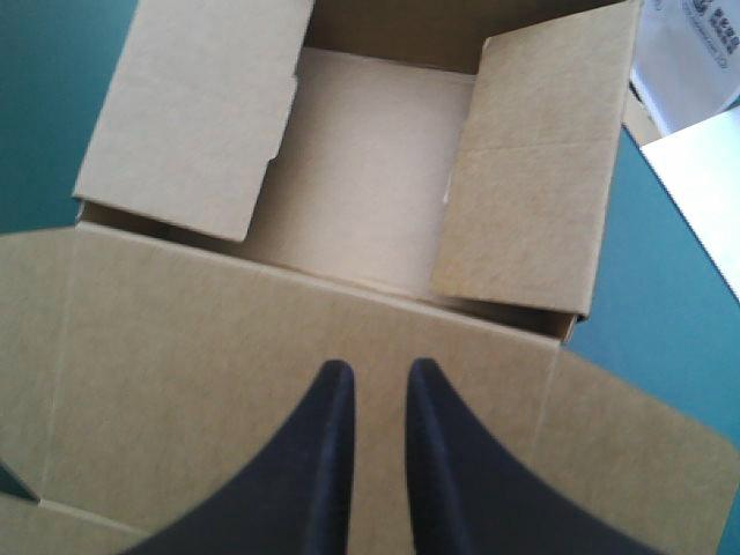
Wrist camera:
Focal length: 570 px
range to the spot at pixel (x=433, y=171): 16.4 inches
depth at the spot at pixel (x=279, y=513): 2.6 inches
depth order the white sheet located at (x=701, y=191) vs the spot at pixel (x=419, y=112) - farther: The white sheet located at (x=701, y=191)
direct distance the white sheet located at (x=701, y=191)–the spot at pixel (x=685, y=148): 1.6 inches
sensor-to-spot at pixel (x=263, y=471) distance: 3.1 inches
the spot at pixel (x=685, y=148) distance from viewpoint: 20.3 inches
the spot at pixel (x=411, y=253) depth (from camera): 15.8 inches
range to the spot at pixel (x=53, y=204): 17.7 inches
